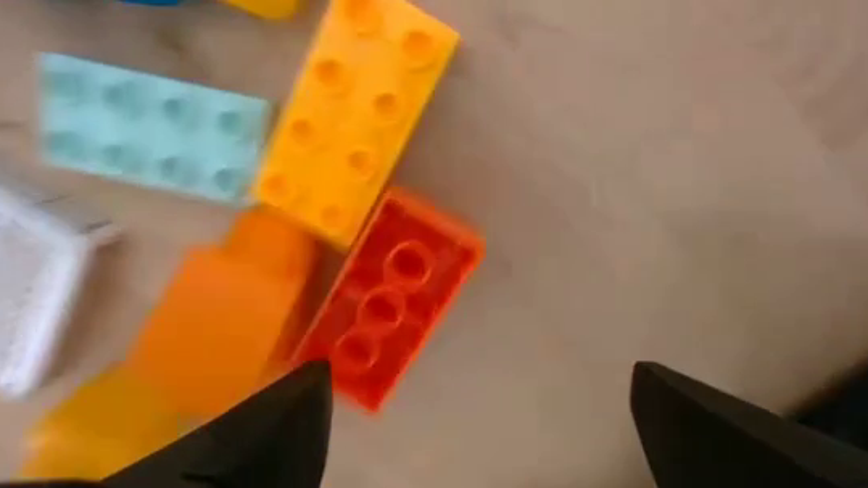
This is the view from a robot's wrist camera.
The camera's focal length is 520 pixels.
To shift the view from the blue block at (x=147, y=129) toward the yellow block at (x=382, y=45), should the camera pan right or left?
right
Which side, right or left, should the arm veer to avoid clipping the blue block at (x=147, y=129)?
right
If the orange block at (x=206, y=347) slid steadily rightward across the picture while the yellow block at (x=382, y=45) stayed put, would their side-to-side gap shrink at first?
yes
